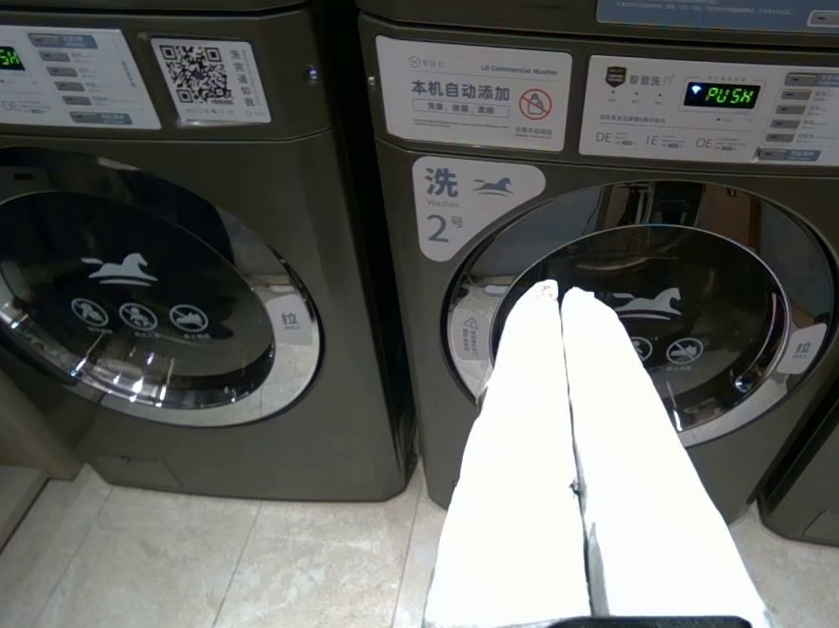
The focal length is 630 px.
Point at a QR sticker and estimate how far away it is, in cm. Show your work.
Position in the image: (211, 77)
Edge pixels: (166, 81), (260, 80)
Span in pixels = √((260 - 166)² + (81 - 80)²) = 94 px
Real span ≈ 9.6 cm
Depth = focal length · real span / span in pixels = 630 · 9.6 / 94 = 64.3 cm
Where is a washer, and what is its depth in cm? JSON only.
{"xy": [127, 229], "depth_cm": 80.4}
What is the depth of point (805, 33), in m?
0.554
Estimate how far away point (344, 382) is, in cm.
101.9
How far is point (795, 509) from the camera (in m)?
1.216
